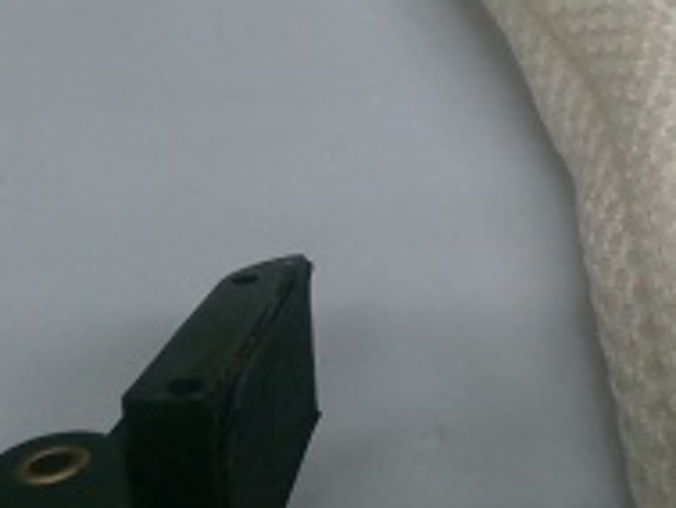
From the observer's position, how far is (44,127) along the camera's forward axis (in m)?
0.152

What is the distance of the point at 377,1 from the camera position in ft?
0.578

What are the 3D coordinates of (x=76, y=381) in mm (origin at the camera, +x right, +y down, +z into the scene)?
(-39, 19, 124)

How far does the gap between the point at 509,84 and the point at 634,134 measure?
4.1 cm

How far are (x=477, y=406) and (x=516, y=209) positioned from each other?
41 mm

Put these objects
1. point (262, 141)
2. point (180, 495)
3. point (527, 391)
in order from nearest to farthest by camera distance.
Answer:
point (180, 495), point (527, 391), point (262, 141)

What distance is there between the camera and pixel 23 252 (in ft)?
0.448

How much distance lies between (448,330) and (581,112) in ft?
0.164

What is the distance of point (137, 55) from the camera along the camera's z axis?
0.163m

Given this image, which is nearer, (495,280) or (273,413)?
(273,413)

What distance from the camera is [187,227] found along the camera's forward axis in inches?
5.50

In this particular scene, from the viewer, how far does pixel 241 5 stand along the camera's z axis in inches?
6.84

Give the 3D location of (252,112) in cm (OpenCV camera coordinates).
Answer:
(-1.6, -2.7, 15.6)

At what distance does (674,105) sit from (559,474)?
0.221ft

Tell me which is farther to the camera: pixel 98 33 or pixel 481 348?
pixel 98 33

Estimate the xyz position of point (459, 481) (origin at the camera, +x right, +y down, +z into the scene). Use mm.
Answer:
(19, 35, 116)

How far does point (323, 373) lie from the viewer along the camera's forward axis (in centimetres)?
12.5

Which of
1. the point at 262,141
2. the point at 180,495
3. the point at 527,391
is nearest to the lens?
the point at 180,495

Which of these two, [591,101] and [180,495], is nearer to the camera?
[180,495]

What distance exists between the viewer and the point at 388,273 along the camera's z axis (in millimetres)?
136

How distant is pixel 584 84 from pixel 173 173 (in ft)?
0.258

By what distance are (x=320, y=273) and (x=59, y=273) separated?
0.138 feet

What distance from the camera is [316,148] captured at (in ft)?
0.496
